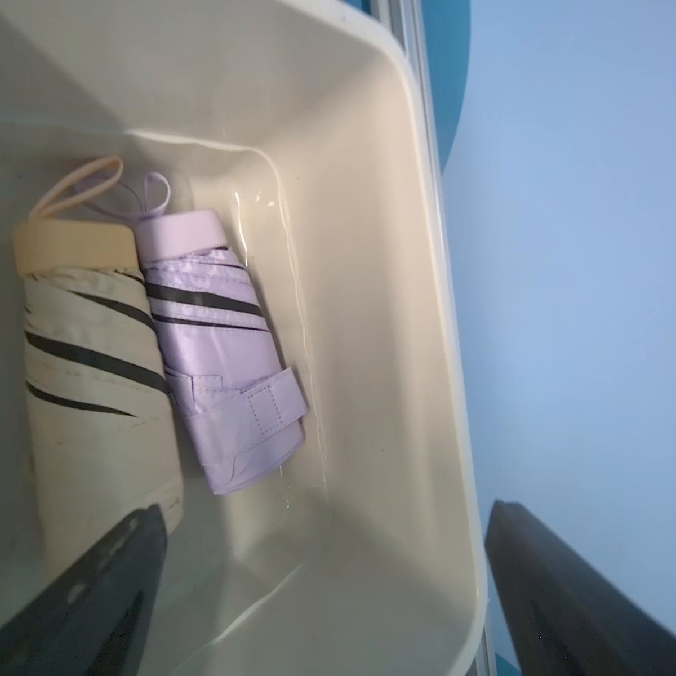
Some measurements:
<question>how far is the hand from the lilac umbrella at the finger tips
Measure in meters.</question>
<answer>0.13 m</answer>
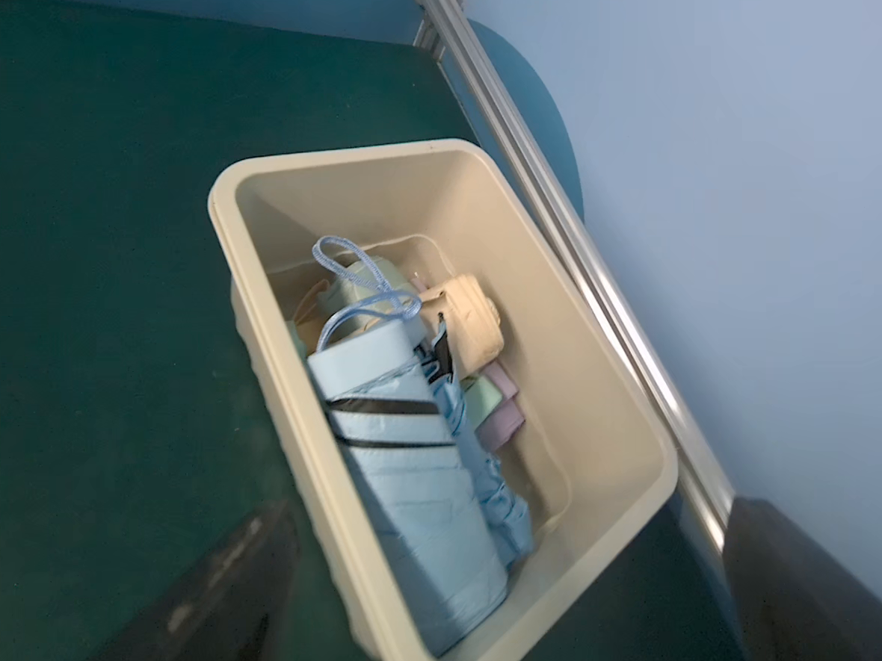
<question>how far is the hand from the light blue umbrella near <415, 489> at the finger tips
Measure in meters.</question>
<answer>0.19 m</answer>
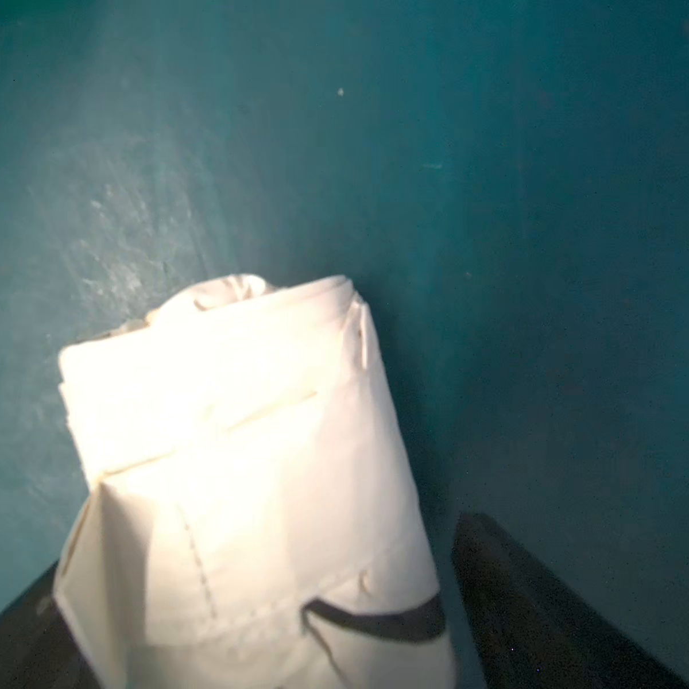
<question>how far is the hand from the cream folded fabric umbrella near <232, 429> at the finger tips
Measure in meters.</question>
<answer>0.05 m</answer>
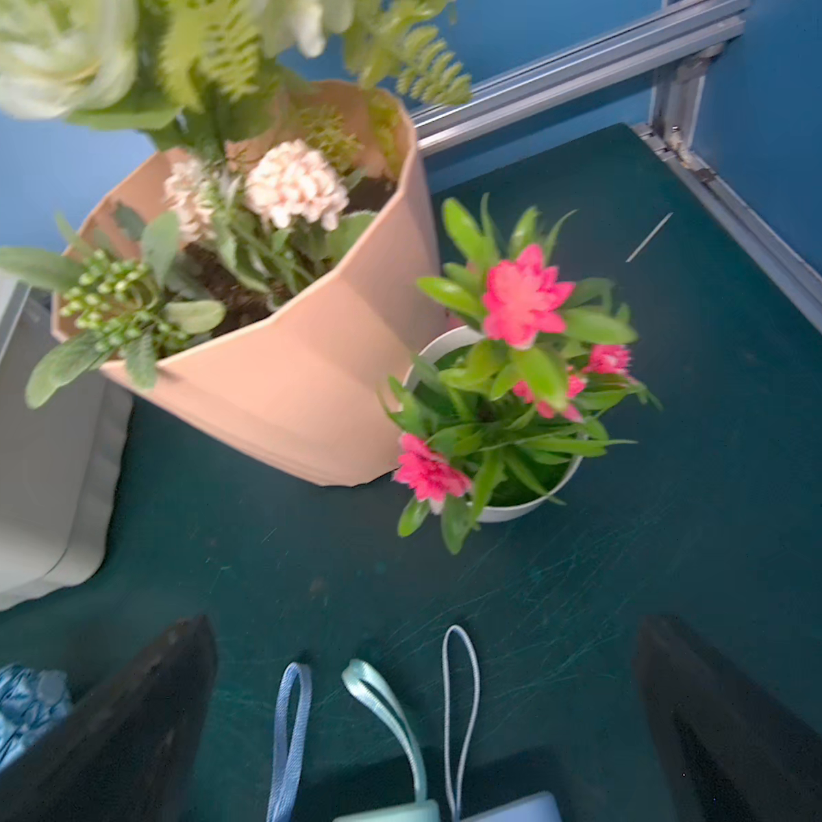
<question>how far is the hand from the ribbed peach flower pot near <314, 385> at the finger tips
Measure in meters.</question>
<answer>0.15 m</answer>
